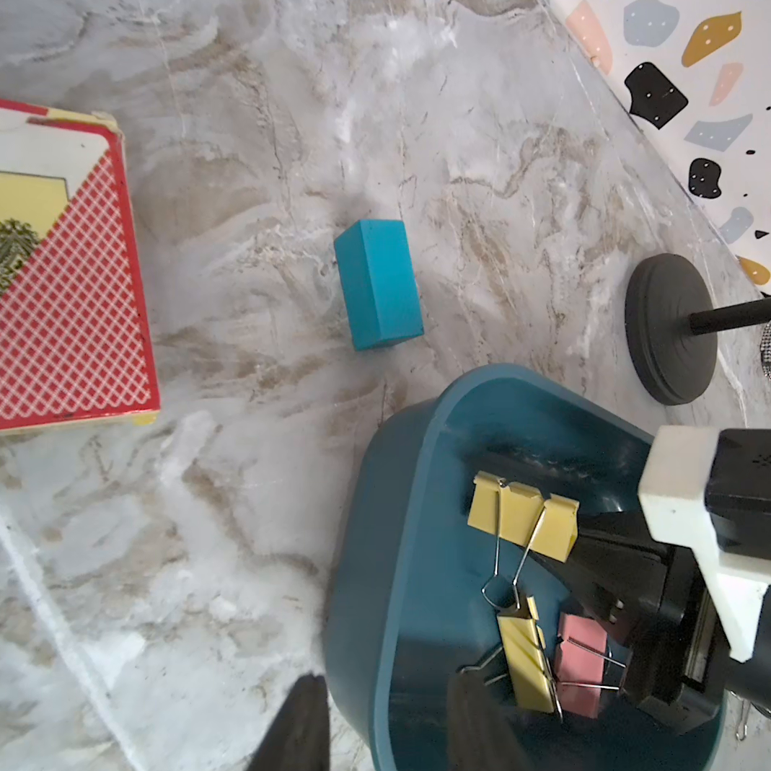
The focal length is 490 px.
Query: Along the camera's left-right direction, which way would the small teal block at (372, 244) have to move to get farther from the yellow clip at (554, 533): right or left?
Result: left
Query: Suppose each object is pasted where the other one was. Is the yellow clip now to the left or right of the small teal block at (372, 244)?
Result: left
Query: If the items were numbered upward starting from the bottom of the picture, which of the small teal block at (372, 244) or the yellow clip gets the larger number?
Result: the small teal block
